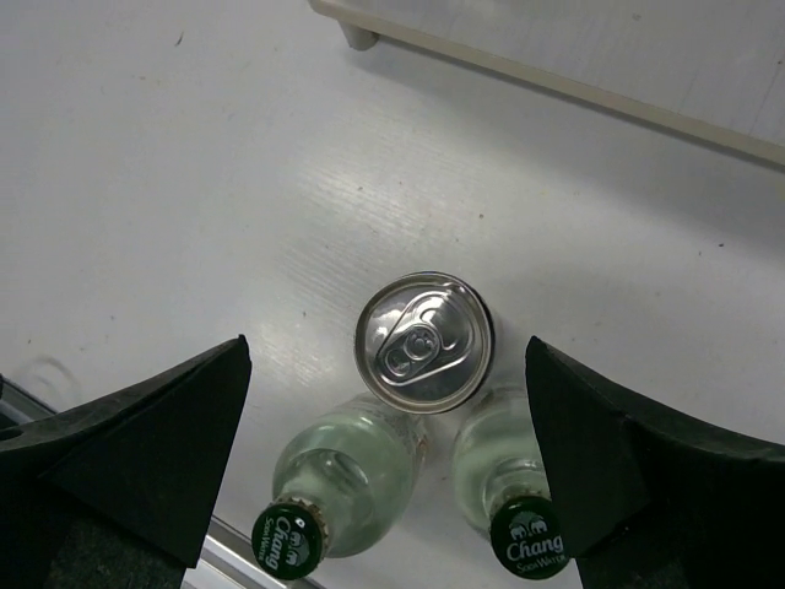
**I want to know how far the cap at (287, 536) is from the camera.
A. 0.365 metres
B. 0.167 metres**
B.

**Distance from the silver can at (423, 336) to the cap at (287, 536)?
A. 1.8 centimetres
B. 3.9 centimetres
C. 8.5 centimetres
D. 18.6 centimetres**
C.

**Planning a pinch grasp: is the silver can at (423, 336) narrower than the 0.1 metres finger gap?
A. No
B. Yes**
B.

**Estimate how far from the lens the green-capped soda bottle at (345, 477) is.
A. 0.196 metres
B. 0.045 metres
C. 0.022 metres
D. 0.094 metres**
A.

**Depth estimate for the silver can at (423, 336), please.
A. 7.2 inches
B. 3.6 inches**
A.

